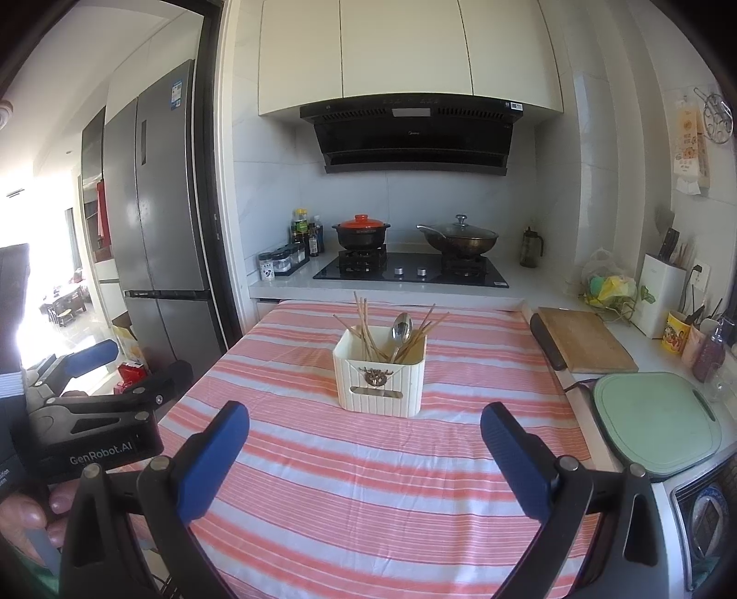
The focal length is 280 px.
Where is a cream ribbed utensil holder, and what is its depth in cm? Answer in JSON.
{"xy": [379, 377], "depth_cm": 47.4}
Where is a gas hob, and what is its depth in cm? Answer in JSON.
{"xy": [410, 272], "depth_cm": 110.6}
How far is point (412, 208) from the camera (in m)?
1.342
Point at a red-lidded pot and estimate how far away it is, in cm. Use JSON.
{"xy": [361, 232], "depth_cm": 111.7}
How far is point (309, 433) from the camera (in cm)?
48.2
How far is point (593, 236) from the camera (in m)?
0.753
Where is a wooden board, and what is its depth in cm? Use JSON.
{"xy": [585, 338], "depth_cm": 55.9}
